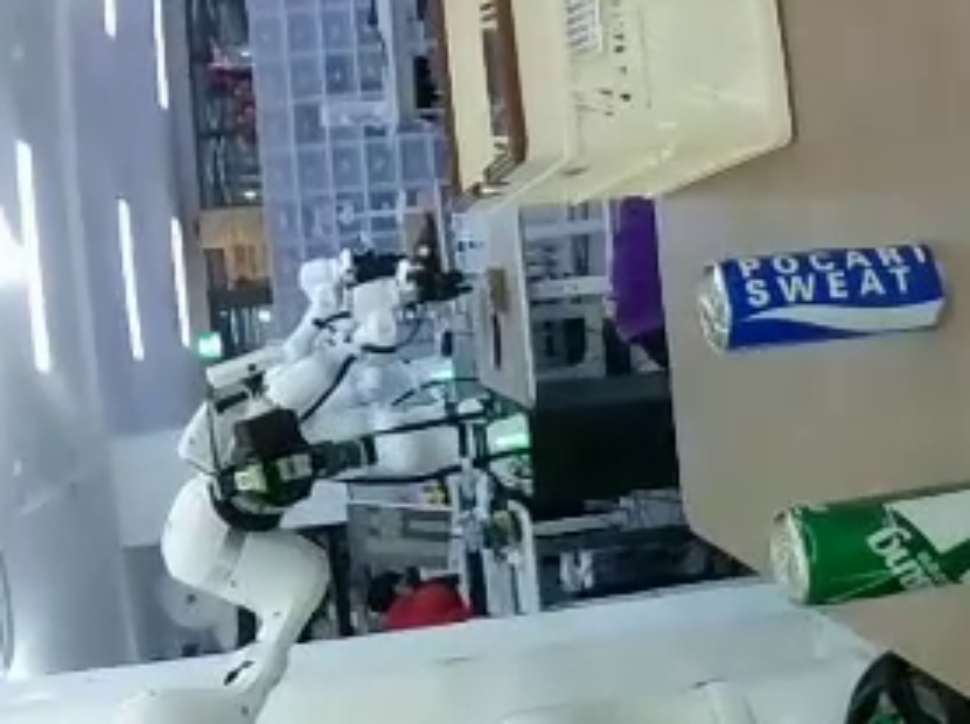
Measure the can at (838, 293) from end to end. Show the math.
Real span: about 14.1 cm
Opposite edges: (700, 308), (944, 282)
Span in the image = sqrt((944 - 700)^2 + (308 - 282)^2) = 245 px
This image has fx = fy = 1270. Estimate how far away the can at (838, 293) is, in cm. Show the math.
Distance = focal length * real span / span in the image = 1270 * 14.1 / 245 = 73.1 cm
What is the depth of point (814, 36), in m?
0.806
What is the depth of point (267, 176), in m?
6.605
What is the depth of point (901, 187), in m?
0.726
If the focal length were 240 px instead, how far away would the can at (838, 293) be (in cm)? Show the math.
Distance = focal length * real span / span in the image = 240 * 14.1 / 245 = 13.8 cm
